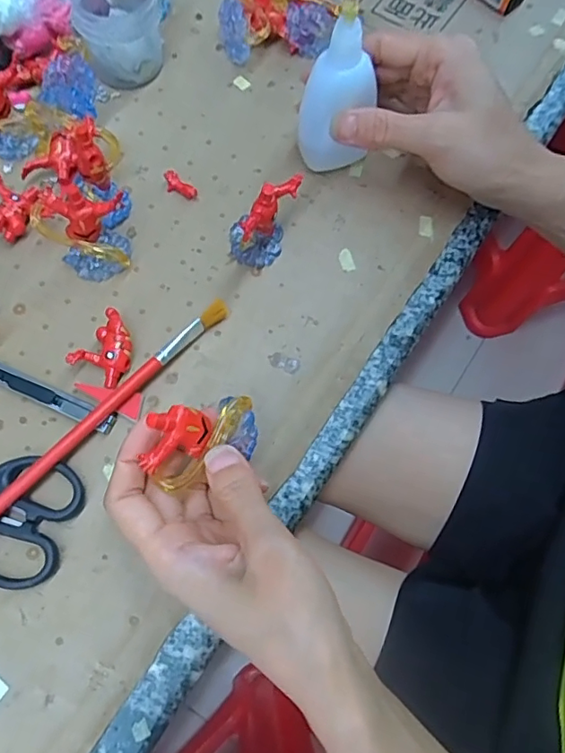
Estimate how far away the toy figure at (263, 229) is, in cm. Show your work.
Edge pixels: (291, 177), (263, 268)
Actual size ≈ 5.4 cm
Size in pixels = √((291 − 263)² + (268 − 177)²) = 95 px
Focal length ≈ 540 px
Depth = focal length × actual size / size in pixels = 540 × 5.4 / 95 = 30.7 cm
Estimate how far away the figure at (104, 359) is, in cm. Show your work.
Edge pixels: (115, 309), (68, 364)
Actual size ≈ 4.0 cm
Size in pixels = √((115 − 68)² + (364 − 309)²) = 72 px
Depth = focal length × actual size / size in pixels = 540 × 4.0 / 72 = 30.0 cm
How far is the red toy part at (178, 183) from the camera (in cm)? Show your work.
Edge pixels: (164, 173), (195, 199)
Actual size ≈ 2.6 cm
Size in pixels = √((195 − 164)² + (199 − 173)²) = 40 px
Depth = focal length × actual size / size in pixels = 540 × 2.6 / 40 = 35.1 cm
